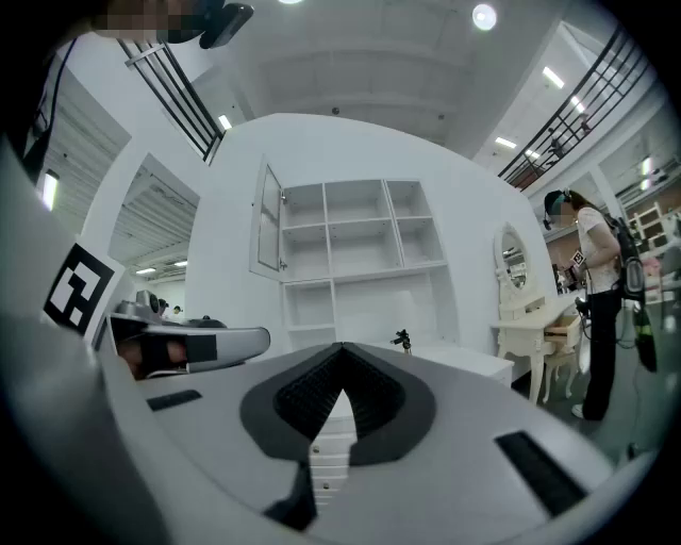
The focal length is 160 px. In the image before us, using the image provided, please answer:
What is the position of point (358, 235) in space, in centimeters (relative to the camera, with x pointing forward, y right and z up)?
(114.3, 11.3, 24.2)

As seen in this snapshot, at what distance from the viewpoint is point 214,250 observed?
44.95 inches

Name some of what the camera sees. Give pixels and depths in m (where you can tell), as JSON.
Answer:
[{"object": "thin stand", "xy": [401, 340], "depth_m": 0.735}, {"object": "white desk", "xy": [468, 362], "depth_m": 0.592}, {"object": "mirrored dressing table", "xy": [520, 318]}, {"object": "person", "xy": [596, 278]}]

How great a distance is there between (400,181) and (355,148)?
0.785 meters

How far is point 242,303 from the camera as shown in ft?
3.451

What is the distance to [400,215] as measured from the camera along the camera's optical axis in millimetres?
1200

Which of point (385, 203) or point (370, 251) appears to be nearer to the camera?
point (385, 203)

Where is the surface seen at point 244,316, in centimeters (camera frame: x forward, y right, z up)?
(103.1, -70.9, -34.4)

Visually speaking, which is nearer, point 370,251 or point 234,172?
point 370,251

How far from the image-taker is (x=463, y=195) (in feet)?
4.155

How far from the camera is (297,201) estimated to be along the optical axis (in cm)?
115.4

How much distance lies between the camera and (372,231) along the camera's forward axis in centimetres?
109.4

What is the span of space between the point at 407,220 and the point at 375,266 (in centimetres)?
37.9

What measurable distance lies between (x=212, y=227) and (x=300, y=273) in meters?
0.970

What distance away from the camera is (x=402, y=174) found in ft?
4.329

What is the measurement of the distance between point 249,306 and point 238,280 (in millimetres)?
216

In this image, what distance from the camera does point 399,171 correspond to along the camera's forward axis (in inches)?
52.22

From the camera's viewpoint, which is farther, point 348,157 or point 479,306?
point 348,157
